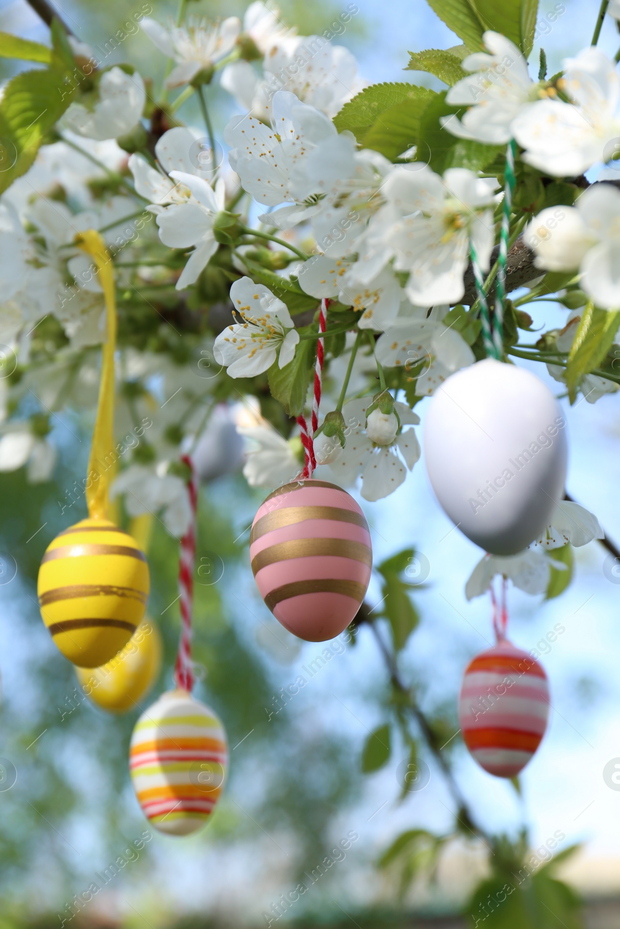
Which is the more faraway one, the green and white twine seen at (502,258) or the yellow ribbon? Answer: yellow ribbon
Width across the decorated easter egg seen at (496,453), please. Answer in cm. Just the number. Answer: 3
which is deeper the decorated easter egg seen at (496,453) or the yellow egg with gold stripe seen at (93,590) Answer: yellow egg with gold stripe
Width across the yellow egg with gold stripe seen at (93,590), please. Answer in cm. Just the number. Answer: 3
